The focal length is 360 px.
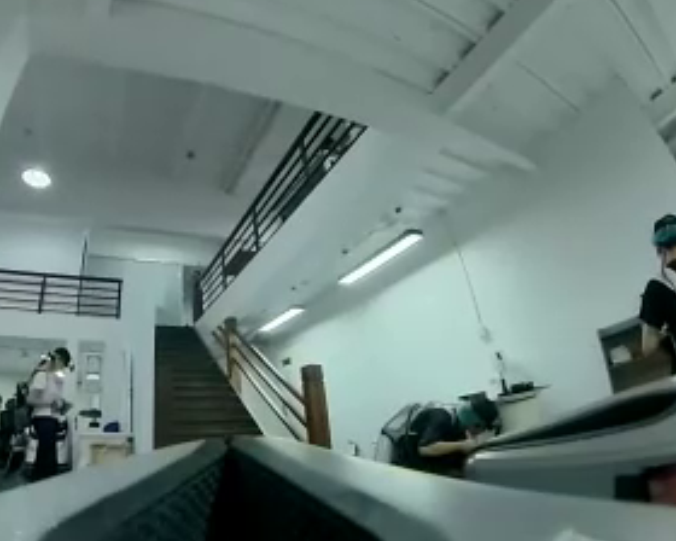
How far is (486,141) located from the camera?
262.7 centimetres

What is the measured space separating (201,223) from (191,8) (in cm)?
501.7

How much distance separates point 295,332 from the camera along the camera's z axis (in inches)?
214.96

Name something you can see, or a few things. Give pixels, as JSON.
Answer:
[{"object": "dark staircase", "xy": [201, 390]}]

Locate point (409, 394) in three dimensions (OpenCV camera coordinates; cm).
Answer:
(77.1, 127.3, 384.3)

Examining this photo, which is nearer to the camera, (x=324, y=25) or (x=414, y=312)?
(x=324, y=25)

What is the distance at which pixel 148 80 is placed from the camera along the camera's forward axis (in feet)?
13.030

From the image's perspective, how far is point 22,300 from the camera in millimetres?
4139

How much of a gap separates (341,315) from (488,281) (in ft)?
6.460

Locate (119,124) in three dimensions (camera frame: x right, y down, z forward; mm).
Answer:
(-3050, -2198, 4415)

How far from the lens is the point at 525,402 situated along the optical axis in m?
2.742

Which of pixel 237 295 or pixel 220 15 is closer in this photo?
pixel 220 15

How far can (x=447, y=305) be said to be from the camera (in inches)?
144.96

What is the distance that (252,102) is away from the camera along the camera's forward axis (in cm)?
485.9

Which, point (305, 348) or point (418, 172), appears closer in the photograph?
point (418, 172)

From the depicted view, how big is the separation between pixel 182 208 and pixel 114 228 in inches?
49.83

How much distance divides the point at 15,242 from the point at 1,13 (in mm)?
5337

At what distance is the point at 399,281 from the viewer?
417.2cm
